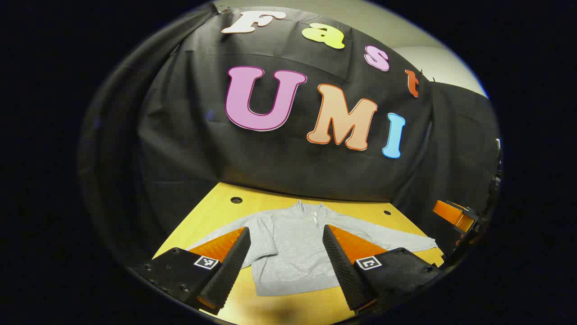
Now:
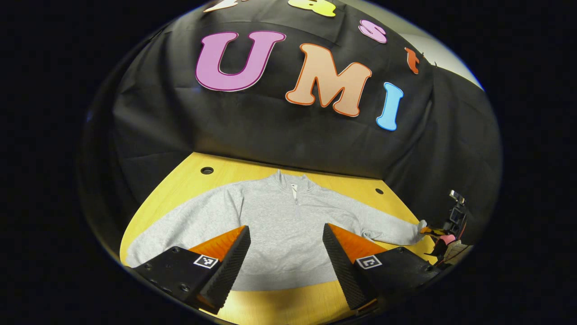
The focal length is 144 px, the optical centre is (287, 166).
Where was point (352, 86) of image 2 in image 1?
[361, 123]
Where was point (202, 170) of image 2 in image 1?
[231, 200]
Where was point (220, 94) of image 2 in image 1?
[249, 131]
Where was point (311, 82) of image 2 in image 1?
[327, 123]
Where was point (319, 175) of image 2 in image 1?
[335, 202]
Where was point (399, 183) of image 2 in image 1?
[405, 203]
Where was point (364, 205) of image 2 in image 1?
[374, 225]
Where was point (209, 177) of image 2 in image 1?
[240, 206]
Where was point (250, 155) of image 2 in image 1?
[275, 186]
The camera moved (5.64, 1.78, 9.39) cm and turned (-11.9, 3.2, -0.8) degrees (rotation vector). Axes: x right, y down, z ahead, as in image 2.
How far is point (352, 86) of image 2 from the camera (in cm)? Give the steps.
Match in image 1: (361, 123)
Lens distortion: too large to triangulate
Depth by eye ~ 43.2 cm
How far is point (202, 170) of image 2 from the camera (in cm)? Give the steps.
Match in image 1: (231, 200)
Lens distortion: too large to triangulate
Depth by eye ~ 49.5 cm
